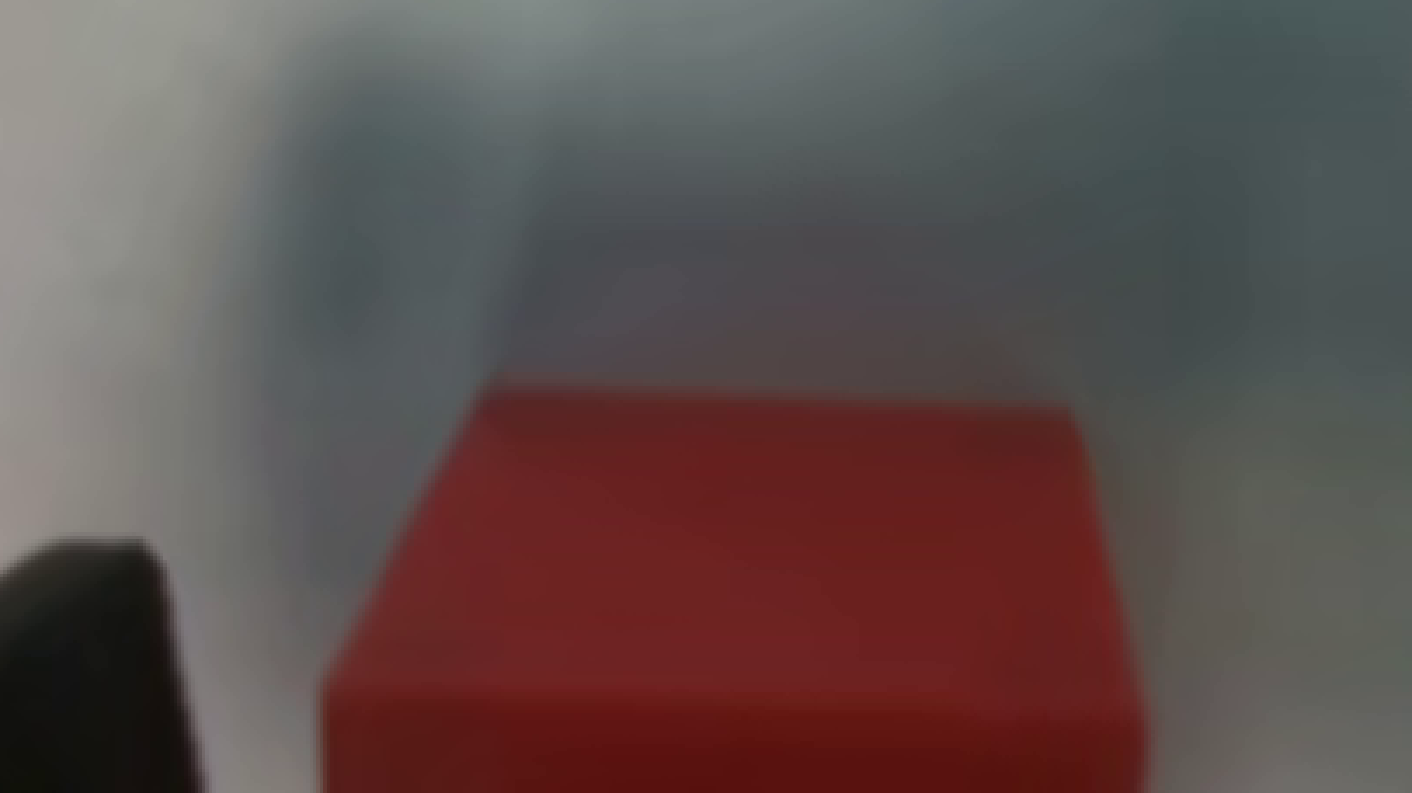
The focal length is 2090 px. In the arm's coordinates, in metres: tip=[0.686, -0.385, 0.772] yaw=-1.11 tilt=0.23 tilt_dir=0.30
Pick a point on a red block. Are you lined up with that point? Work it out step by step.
Red block: pixel (700, 659)
Going straight down, the gripper lands at: (1015, 637)
Error right in the image ≈ -0.017 m
Error up in the image ≈ 0.006 m
Image right, in the arm's axes = (cos(yaw), sin(yaw)) = (cos(-1.11), sin(-1.11)) = (0.445, -0.896)
Image up, in the arm's axes = (-sin(yaw), cos(yaw)) = (0.896, 0.445)
Move = error right × image right + error up × image up = -0.017 × (0.445, -0.896) + 0.006 × (0.896, 0.445) = (-0.002, 0.018) m
New position = tip + move = (0.686, -0.385) + (-0.002, 0.018) = (0.684, -0.367) m
Distance to move = √((-0.002)² + 0.018²) = 0.018 m
Lined up (within 0.02 m)? 0.018 < 0.02, so yes
